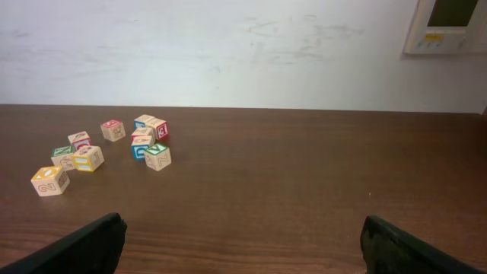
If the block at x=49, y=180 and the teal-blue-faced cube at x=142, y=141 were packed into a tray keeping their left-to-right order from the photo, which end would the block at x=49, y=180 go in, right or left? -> left
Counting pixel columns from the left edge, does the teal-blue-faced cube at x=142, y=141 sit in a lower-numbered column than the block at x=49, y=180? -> no
